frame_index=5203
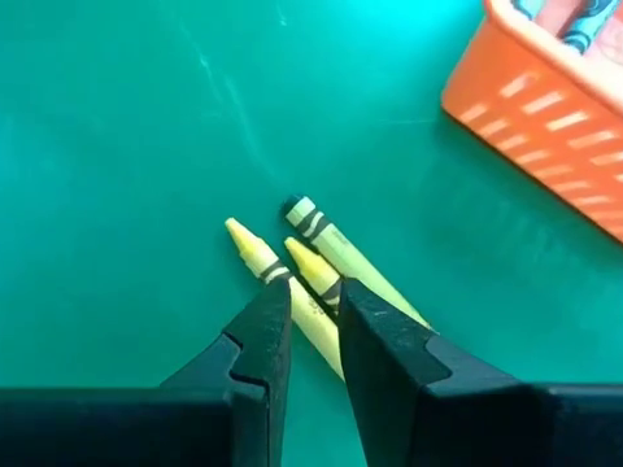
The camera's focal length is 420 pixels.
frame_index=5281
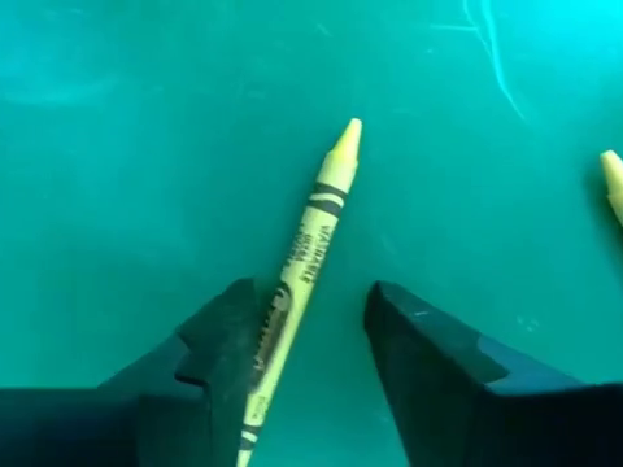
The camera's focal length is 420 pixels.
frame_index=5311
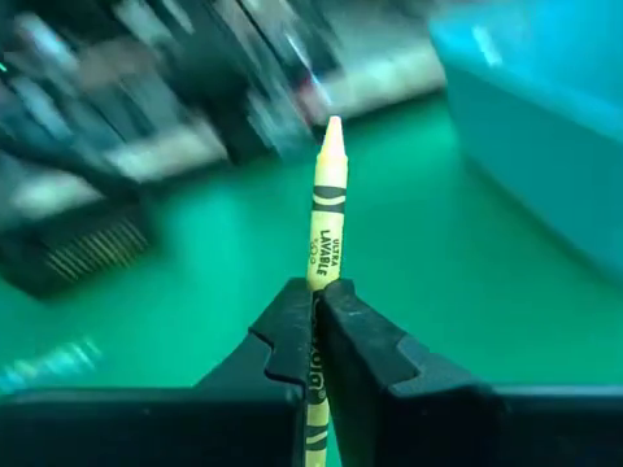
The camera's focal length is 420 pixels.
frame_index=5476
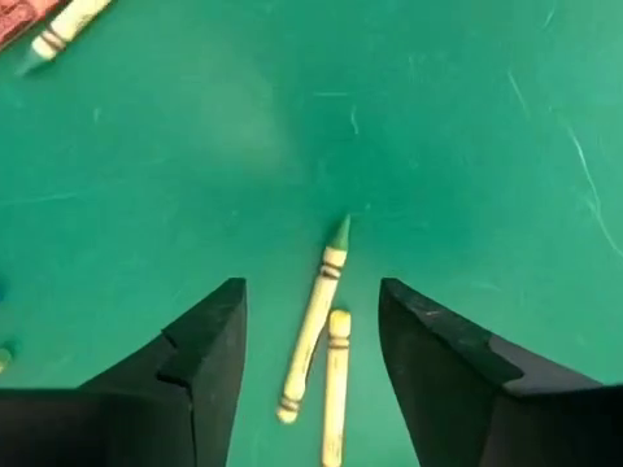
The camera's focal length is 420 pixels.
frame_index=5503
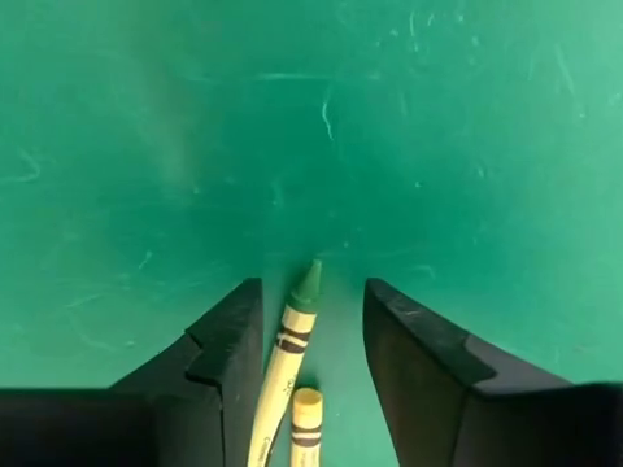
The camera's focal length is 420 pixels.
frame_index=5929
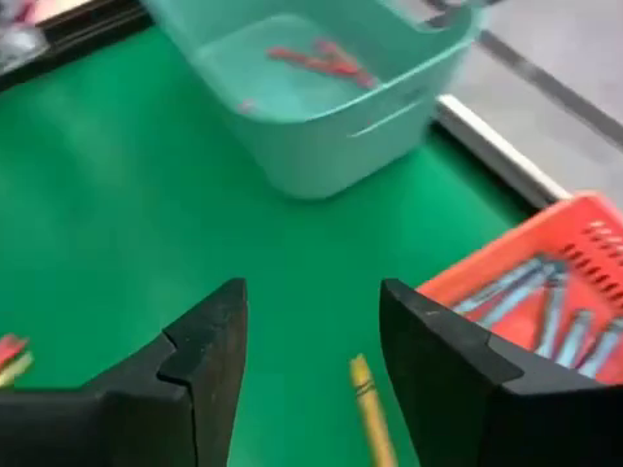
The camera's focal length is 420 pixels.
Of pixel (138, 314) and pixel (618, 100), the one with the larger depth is pixel (618, 100).
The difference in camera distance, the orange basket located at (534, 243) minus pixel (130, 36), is -18.8 centimetres.
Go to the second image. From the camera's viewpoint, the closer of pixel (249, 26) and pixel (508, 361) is pixel (508, 361).
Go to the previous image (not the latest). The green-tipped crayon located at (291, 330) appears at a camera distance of 11.4 centimetres.
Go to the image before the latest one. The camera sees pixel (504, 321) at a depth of 12.1 centimetres.
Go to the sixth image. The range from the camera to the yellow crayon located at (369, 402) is 27.2 centimetres.
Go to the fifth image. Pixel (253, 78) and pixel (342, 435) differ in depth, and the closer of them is pixel (253, 78).
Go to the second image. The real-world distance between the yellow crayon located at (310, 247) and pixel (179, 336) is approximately 3.4 centimetres.
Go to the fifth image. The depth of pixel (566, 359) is 12.5 centimetres.
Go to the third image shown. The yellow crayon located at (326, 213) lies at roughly 9.8 centimetres from the camera.
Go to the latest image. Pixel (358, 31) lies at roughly 41.0 centimetres from the camera.
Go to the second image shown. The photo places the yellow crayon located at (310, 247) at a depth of 9.2 centimetres.
